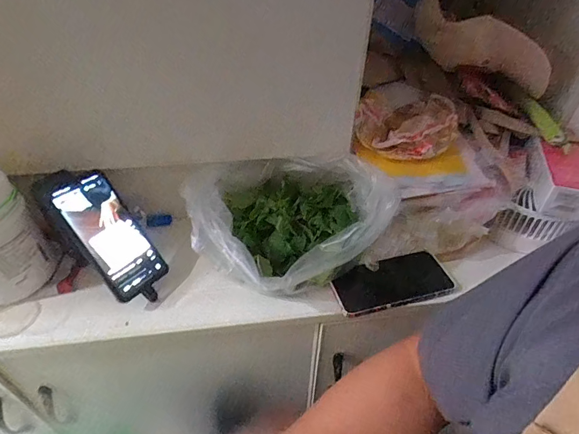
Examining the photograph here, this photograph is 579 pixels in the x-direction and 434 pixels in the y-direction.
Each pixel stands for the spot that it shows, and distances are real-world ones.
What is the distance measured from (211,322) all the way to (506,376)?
0.335 meters

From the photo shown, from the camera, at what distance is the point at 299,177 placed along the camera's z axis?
21.93 inches

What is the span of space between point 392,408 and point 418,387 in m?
0.034

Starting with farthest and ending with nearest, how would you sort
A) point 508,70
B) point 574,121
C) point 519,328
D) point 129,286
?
point 574,121 → point 508,70 → point 129,286 → point 519,328

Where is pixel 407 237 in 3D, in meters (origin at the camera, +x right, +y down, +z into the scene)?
(0.164, 0.029, 0.541)

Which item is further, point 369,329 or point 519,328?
point 369,329

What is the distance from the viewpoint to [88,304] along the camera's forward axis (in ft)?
1.678

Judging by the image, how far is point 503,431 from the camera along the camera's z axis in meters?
0.258

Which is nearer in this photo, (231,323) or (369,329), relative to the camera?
(231,323)

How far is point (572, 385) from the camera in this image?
212mm

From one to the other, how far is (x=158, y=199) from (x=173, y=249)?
0.083 m

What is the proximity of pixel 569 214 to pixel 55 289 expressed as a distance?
682mm

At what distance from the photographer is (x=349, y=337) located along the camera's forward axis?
1.808ft

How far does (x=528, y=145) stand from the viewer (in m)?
0.573

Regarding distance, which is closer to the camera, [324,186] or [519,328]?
[519,328]

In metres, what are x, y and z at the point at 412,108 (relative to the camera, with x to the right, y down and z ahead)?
(0.185, -0.162, 0.584)

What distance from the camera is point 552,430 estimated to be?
207mm

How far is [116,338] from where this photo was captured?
0.476 metres

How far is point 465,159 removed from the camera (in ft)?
1.821

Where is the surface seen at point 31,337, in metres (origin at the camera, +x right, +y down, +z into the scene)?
(-0.314, 0.146, 0.475)

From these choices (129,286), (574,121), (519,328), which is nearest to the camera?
(519,328)

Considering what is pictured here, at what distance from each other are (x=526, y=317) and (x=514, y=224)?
33.2 centimetres

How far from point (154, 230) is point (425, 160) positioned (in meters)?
0.421
